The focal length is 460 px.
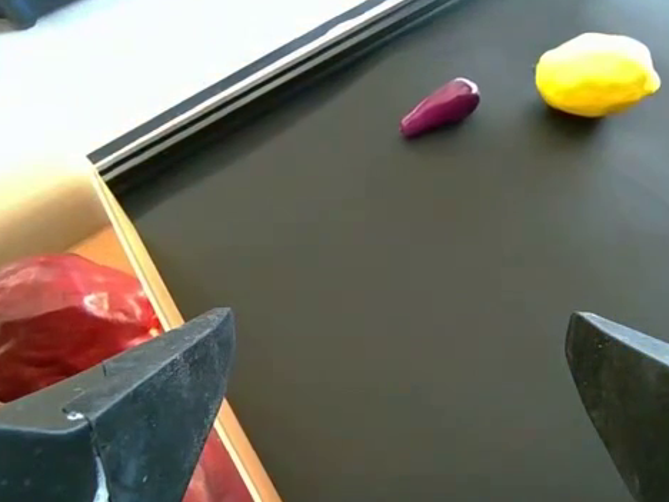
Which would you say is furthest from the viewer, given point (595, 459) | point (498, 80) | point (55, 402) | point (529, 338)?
point (498, 80)

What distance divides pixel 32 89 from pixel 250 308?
7.226 feet

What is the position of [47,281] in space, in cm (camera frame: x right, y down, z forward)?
(-14.4, 1.5, 23.4)

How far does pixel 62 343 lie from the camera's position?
220 millimetres

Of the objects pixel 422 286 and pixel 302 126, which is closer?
pixel 422 286

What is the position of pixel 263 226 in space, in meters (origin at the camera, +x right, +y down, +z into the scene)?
(-0.048, -0.016, 0.314)

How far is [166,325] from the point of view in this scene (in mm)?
221

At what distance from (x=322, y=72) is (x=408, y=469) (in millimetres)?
295

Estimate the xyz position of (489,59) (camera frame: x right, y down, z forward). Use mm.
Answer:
(121, -149, 358)

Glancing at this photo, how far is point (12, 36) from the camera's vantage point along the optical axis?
2213 mm

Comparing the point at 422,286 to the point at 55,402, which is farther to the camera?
the point at 422,286

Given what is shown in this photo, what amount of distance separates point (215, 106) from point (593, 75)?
264mm

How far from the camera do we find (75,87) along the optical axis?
191.9 cm

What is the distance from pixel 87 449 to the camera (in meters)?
0.06

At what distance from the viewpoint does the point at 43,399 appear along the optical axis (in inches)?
2.62

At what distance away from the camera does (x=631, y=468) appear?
0.270ft

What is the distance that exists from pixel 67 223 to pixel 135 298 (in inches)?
4.36

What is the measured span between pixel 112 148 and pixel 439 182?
9.82 inches

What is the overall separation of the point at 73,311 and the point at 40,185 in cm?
10.2

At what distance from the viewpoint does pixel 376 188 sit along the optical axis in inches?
12.39

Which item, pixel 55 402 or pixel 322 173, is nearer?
pixel 55 402

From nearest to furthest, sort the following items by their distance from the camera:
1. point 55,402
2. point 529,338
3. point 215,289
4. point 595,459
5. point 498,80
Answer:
point 55,402 < point 595,459 < point 529,338 < point 215,289 < point 498,80

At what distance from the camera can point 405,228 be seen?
0.969 ft
